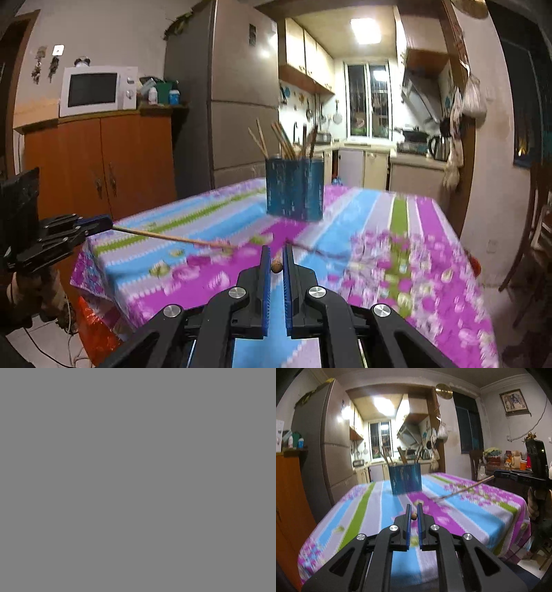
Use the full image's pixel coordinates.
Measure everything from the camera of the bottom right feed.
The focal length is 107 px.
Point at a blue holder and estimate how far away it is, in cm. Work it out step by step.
Position in the image: (406, 480)
Edges: (390, 480), (421, 476)
Span in pixels = √((421 − 390)² + (480 − 476)²) = 31 px
True span ≈ 14.6 cm
Depth = focal length × true span ÷ span in pixels = 107 × 14.6 ÷ 31 = 50.4 cm
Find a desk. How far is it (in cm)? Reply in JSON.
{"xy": [491, 514], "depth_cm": 23.3}
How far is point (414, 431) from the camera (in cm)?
220.1
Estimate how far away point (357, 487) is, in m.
0.722
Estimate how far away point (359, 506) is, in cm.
39.2
